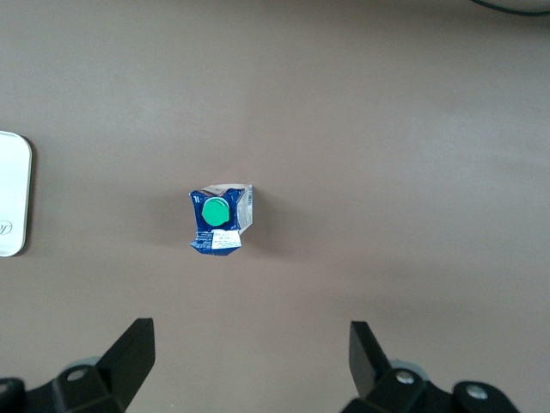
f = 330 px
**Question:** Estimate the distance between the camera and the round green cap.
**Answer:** 39.4 cm

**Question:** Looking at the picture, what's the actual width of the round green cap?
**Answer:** 3.3 cm

